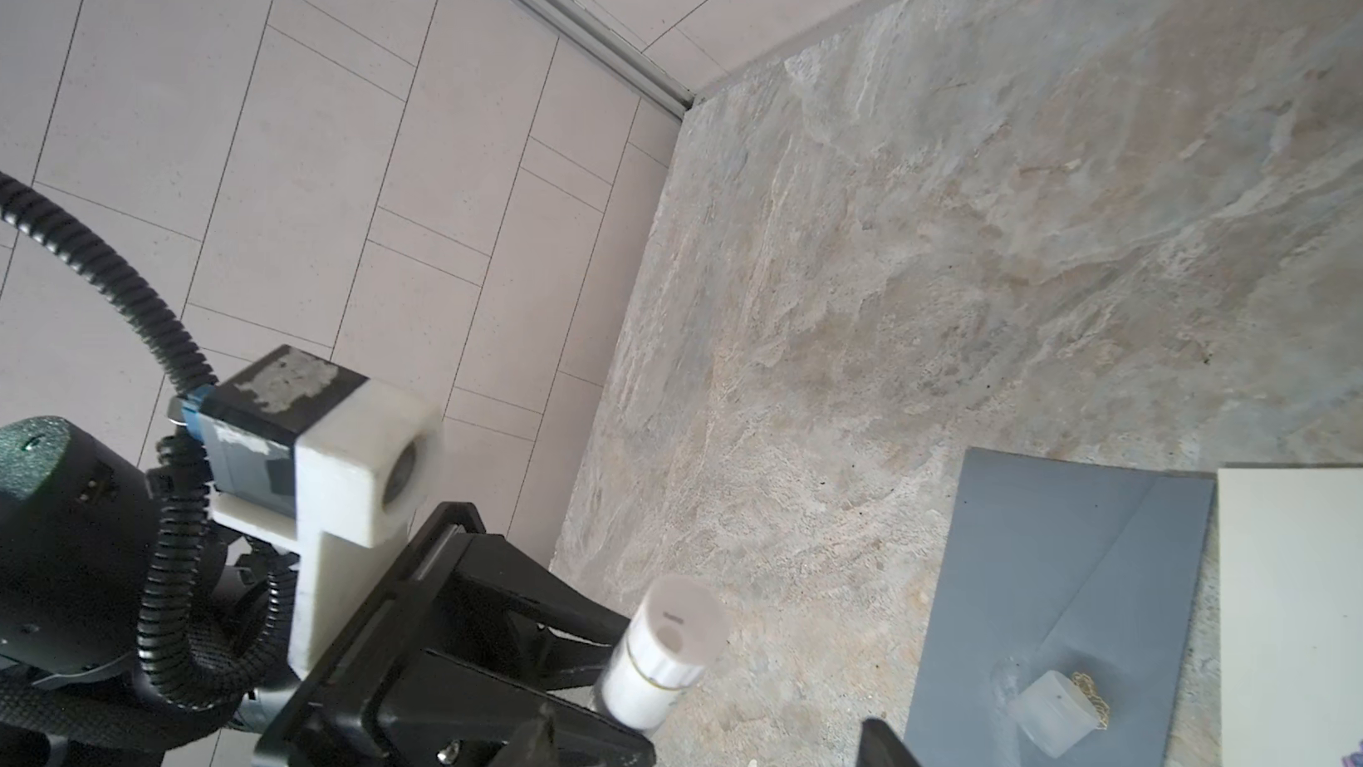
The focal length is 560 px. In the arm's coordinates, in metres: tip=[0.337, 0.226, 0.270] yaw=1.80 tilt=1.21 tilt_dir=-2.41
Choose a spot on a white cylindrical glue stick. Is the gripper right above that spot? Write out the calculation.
White cylindrical glue stick: pixel (678, 632)
Going straight down, the gripper lands at: (1152, 752)
Offset right in the image ≈ -0.044 m
Offset up in the image ≈ 0.029 m
Image right, in the arm's axes = (cos(yaw), sin(yaw)) = (cos(1.80), sin(1.80)) = (-0.227, 0.974)
Image up, in the arm's axes = (-sin(yaw), cos(yaw)) = (-0.974, -0.227)
Move = offset right * image right + offset up * image up = -0.044 * (-0.227, 0.974) + 0.029 * (-0.974, -0.227) = (-0.018, -0.049) m
New position = tip + move = (0.337, 0.226) + (-0.018, -0.049) = (0.319, 0.177) m
Length of the move = sqrt((-0.018)^2 + (-0.049)^2) = 0.052 m
Lined up (within 0.02 m)? 0.052 >= 0.02, so no
